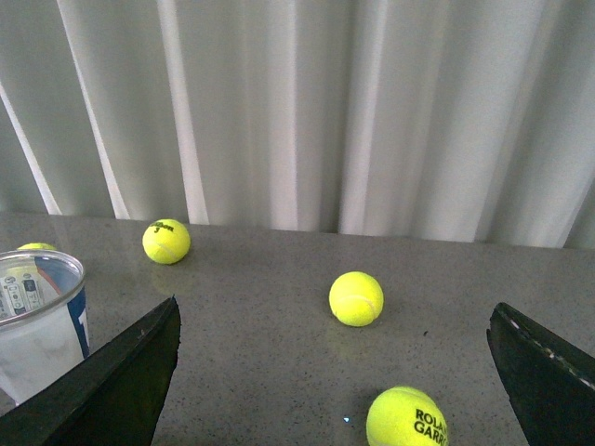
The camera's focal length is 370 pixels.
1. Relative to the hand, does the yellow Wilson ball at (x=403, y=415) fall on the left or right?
Right
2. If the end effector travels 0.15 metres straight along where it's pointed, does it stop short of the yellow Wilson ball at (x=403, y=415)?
No
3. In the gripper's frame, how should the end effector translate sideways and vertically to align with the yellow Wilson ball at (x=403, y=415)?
0.077 metres to the right / 0.211 metres down
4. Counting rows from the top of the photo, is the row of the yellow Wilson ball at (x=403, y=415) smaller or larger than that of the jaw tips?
Larger
